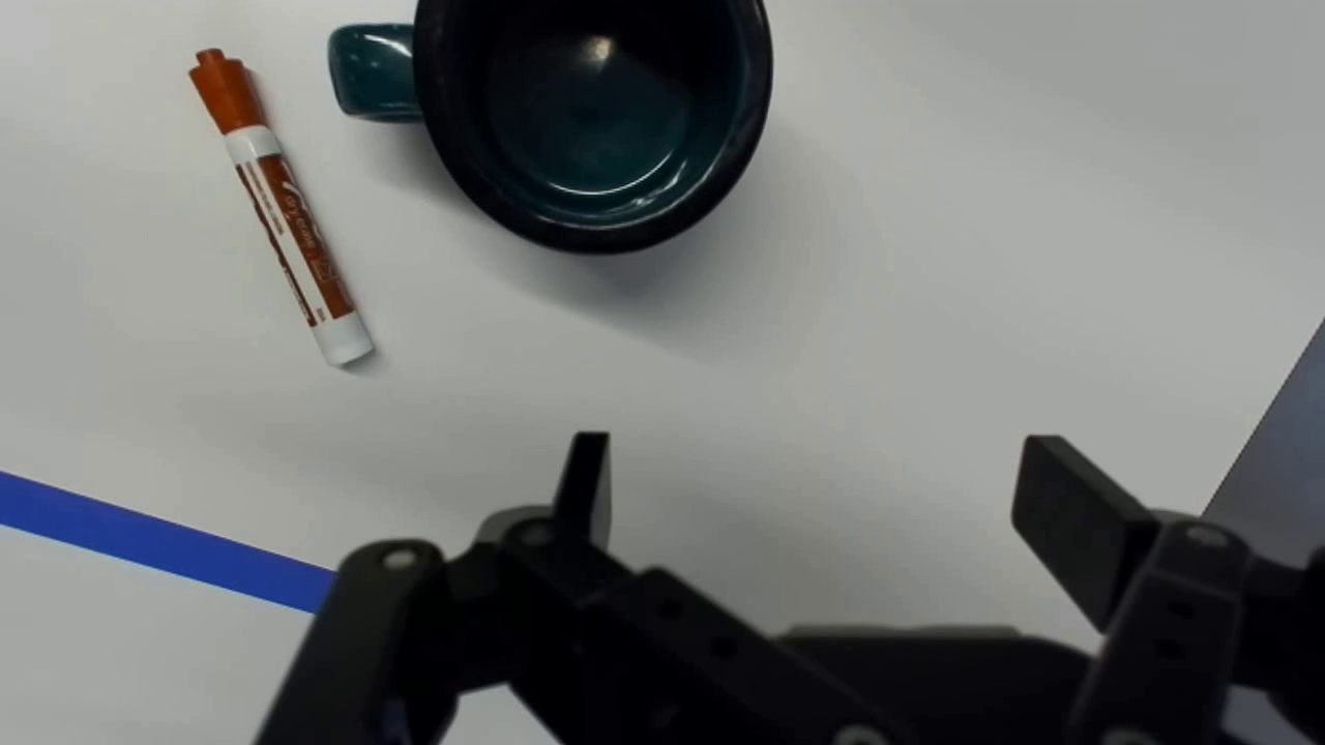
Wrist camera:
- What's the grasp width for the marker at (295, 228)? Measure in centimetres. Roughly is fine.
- 2 cm
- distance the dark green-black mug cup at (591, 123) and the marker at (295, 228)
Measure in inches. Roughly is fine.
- 5 in
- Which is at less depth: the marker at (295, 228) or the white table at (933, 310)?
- the marker
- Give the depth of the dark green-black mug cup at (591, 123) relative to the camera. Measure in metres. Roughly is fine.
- 0.28 m
